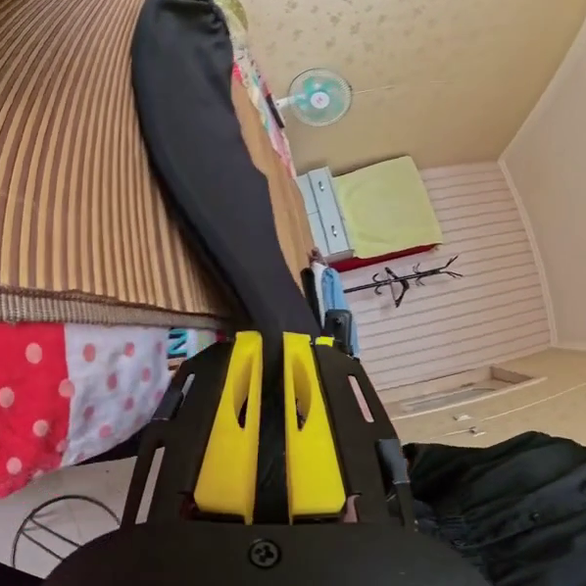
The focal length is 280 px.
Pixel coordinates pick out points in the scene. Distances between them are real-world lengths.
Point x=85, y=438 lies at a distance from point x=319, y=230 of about 2.7m.
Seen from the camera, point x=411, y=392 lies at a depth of 2.8m.
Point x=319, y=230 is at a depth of 2.7m.
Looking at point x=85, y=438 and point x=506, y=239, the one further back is point x=506, y=239.
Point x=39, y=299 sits 0.1m from the camera.
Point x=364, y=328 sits 3.0m from the camera.
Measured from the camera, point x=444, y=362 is 2.7m away.
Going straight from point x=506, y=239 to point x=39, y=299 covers 3.8m.
